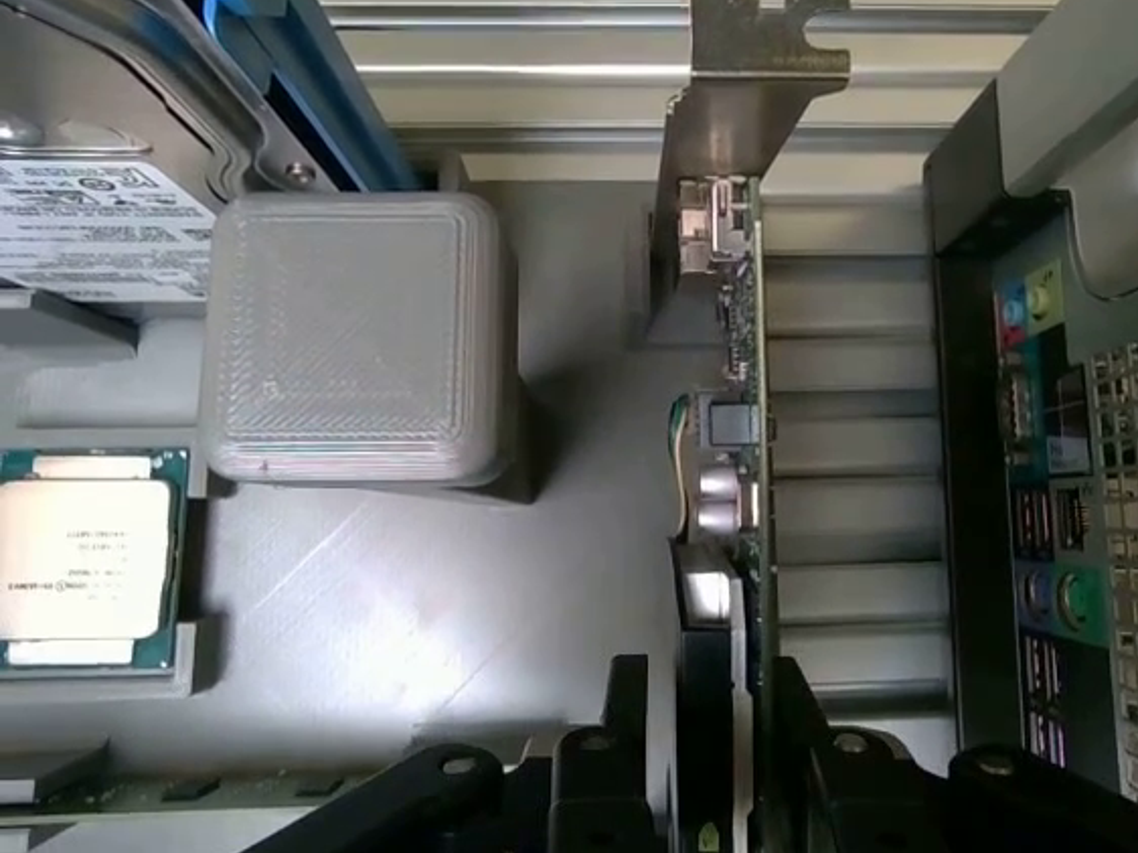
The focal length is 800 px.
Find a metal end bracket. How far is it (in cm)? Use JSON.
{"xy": [760, 71], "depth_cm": 9.3}
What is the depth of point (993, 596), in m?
0.20
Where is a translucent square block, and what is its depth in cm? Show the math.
Location: (355, 337)
Opposite edges: (358, 195), (358, 485)
Size in the image = 485 − 195 = 290 px
Physical size ≈ 2.8 cm
Depth = focal length × physical size / size in the image = 800 × 2.8 / 290 = 7.7 cm
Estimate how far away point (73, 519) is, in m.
0.19
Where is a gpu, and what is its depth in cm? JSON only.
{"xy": [744, 355], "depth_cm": 14.2}
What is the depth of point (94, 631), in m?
0.19
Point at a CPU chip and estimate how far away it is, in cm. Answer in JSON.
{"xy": [82, 560], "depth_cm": 19.0}
